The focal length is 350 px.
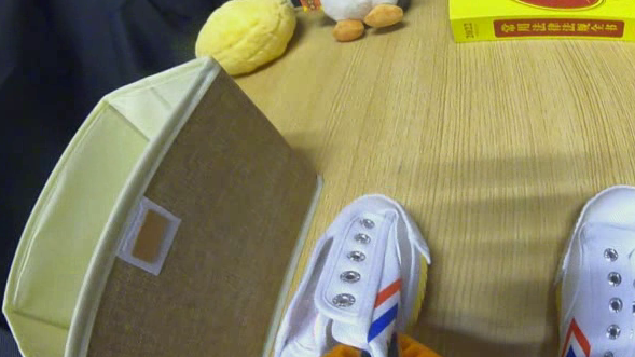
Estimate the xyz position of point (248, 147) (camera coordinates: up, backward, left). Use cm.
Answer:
(2.5, -24.3, 4.8)

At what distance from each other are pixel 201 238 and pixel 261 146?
90 mm

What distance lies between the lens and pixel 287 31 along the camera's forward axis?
0.492m

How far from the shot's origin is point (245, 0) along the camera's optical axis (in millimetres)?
473

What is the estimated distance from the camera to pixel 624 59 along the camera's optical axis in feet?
0.817

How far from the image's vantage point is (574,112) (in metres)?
0.249

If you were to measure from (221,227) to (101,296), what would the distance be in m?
0.096

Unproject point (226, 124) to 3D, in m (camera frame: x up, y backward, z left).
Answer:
(0.040, -0.225, 0.060)

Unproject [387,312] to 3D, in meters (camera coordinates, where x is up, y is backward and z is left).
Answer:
(-0.064, -0.135, -0.028)

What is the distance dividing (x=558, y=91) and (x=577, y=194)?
13.0cm

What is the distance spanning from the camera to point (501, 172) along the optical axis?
25.3cm

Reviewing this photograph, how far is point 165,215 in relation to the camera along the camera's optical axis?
18.2 centimetres

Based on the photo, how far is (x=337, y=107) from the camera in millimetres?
387

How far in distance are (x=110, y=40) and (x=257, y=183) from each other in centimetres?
92.5

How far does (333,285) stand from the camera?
14.9 cm

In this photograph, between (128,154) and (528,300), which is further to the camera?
(128,154)

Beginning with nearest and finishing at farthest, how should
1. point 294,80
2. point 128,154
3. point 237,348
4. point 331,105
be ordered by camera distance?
point 237,348, point 128,154, point 331,105, point 294,80

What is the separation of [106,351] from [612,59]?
19.57 inches

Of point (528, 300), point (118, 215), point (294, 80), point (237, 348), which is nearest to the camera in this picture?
point (118, 215)

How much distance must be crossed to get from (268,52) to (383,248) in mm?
426

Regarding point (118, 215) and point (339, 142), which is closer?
point (118, 215)

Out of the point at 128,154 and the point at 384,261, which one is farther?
the point at 128,154

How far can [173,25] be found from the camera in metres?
0.883
